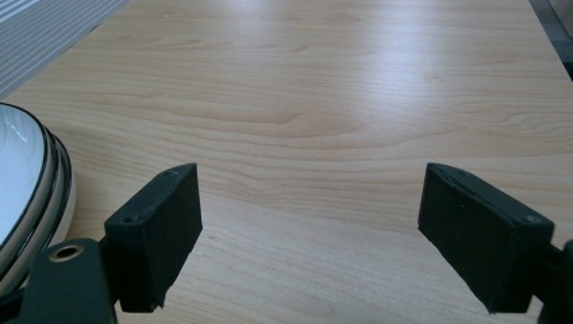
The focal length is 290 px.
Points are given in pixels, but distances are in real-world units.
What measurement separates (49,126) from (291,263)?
0.777 ft

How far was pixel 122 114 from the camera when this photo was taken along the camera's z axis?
0.811 feet

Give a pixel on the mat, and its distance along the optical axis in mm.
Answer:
(47, 27), 369 mm

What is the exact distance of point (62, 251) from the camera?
6.1 cm

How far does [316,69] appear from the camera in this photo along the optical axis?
0.262 meters

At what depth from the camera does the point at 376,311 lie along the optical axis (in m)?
0.138

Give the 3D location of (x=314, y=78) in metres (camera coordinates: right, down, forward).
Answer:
(0.024, -0.071, 0.254)

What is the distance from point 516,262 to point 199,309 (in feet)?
0.440

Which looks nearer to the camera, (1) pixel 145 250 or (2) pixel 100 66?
(1) pixel 145 250

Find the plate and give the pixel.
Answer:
[27,182]

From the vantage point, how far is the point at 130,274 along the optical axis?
6.5 centimetres

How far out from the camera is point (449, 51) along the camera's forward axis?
260 millimetres

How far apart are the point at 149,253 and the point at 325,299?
10.4cm

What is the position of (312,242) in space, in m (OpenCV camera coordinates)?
(0.015, 0.045, 0.162)

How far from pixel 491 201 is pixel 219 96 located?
0.721 ft

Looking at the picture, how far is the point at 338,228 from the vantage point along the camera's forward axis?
0.166 meters

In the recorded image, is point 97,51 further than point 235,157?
Yes

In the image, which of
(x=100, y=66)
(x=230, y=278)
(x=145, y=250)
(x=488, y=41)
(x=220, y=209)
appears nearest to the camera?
(x=145, y=250)

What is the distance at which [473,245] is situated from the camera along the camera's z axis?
0.072 m
